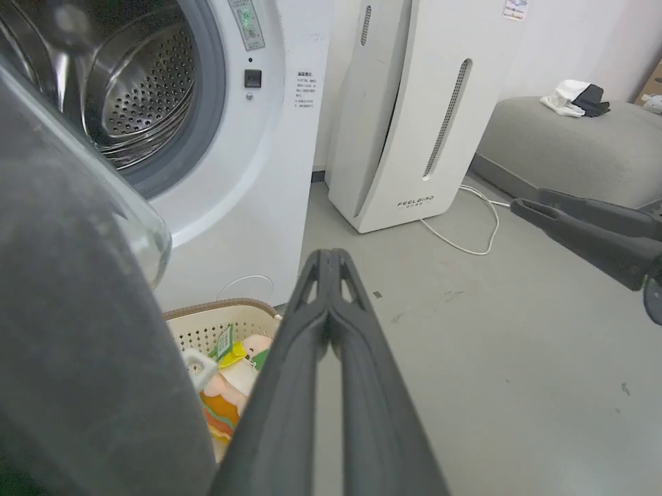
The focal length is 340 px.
the point at (620,25) depth value: 1241 mm
the point at (238,368) camera depth: 510 mm
depth order the point at (558,350) vs the point at (223,49) - farther: The point at (558,350)
the point at (558,350) ↔ the point at (223,49) distance: 912 mm
lens-to-point at (212,328) distance: 580 mm
point-to-point distance the point at (238,368)–the point at (620,25): 1829 mm
Euclidean distance the point at (251,207) to the point at (212,328): 218 mm
further back: the point at (251,207) or the point at (353,220): The point at (353,220)
